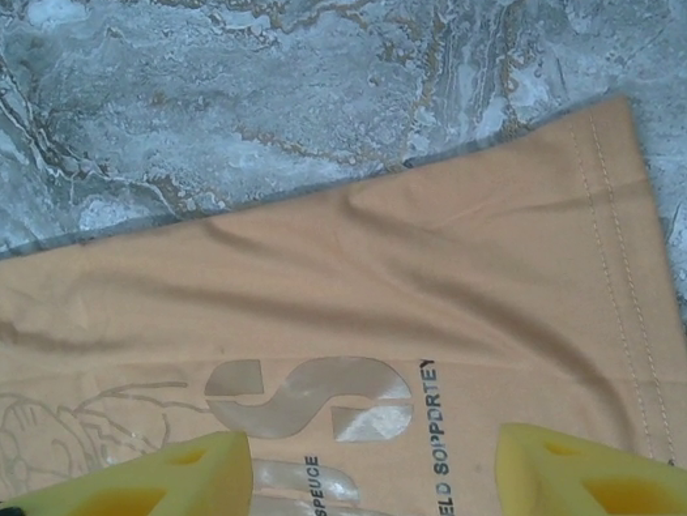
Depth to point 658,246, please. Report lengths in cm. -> 15.5 centimeters
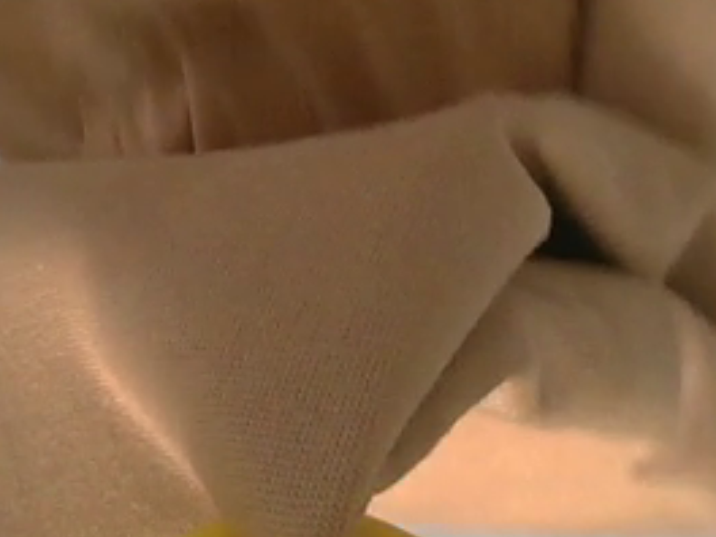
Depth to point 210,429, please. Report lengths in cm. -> 9.4 centimeters
